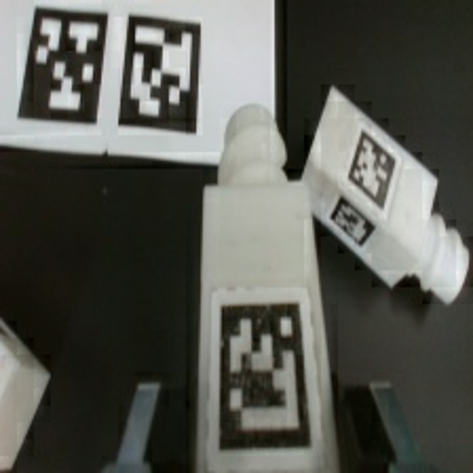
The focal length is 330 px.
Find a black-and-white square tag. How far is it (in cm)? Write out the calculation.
Location: (159, 89)
Opposite edges: (126, 70), (197, 78)
Apparent size = √((197 - 126)² + (78 - 70)²) = 71 px
Real size ≈ 4.5 cm
Distance = focal length × real size / apparent size = 330 × 4.5 / 71 = 20.9 cm
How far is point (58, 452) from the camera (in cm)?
17.0
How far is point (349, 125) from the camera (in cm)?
18.0
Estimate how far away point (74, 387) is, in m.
0.176
